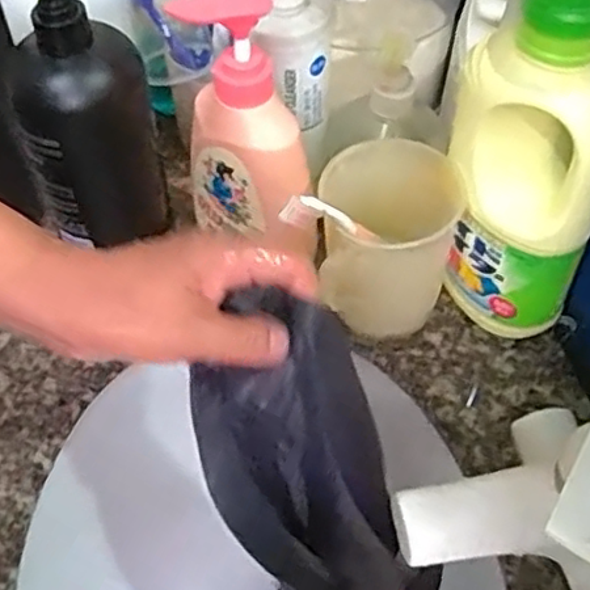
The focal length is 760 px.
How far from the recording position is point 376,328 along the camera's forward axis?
0.525 metres

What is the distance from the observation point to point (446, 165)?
0.479 meters

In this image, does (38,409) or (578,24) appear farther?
(38,409)

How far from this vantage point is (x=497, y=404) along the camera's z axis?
50.8 centimetres

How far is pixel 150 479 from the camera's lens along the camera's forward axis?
1.853 ft

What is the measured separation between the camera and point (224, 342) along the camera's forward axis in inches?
13.94

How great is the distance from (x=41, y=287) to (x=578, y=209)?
29.3cm

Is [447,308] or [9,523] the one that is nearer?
[9,523]

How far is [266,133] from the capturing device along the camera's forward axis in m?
0.454

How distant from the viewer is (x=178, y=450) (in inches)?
22.80

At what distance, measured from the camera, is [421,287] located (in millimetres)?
500

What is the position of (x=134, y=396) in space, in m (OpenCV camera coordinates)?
(-0.115, 0.072, 0.559)

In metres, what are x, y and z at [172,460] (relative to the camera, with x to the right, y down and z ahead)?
(-0.090, 0.120, 0.576)

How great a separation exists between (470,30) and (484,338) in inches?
8.28

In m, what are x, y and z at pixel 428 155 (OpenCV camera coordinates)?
(0.085, -0.089, 0.481)

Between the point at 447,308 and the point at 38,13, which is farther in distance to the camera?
the point at 447,308

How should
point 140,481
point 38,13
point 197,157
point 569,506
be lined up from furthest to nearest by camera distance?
point 140,481 → point 197,157 → point 38,13 → point 569,506

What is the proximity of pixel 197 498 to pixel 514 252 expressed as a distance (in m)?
0.292

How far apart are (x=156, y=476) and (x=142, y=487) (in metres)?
0.013

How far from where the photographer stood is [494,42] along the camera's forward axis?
1.344 feet

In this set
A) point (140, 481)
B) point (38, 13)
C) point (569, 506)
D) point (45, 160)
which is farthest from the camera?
point (140, 481)

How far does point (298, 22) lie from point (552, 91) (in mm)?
172

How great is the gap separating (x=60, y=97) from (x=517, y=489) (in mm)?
334
